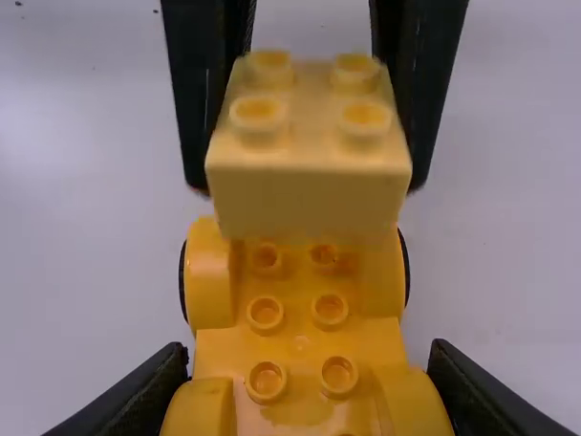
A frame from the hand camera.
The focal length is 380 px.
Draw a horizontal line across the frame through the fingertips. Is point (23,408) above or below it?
below
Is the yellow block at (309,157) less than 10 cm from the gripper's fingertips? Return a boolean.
true
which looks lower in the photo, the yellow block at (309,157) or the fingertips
the fingertips
